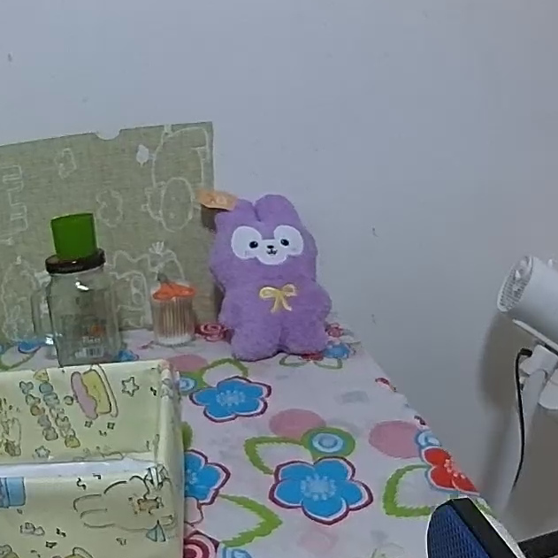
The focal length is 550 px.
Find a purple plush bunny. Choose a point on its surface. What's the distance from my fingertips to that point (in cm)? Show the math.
Where the fingertips would meet: at (205, 497), depth ≈ 12.9 cm
Purple plush bunny: at (276, 305), depth ≈ 63.5 cm
Ahead = object depth - fingertip depth = 63.5 - 12.9 = 50.6 cm
Right of the fingertips ≈ 8.7 cm
Down from the fingertips ≈ -8.5 cm
Total distance = √(ahead² + right² + down²) = √(50.6² + 8.7² + (-8.5)²) = 52.0 cm
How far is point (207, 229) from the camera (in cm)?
74.3
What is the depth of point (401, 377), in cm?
85.2
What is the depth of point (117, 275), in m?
0.758
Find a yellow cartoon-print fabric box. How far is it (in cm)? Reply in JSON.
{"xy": [124, 529], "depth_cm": 30.6}
